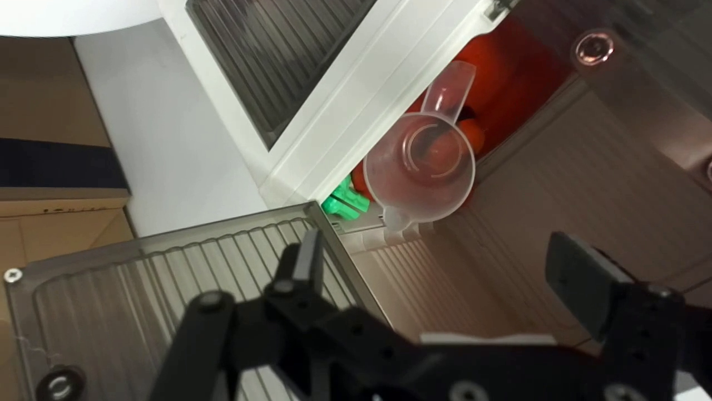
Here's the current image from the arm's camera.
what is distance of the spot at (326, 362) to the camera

9.5 centimetres

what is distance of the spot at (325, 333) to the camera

9.1 centimetres

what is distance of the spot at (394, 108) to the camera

27.6 centimetres

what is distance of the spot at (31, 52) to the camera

123.9 centimetres

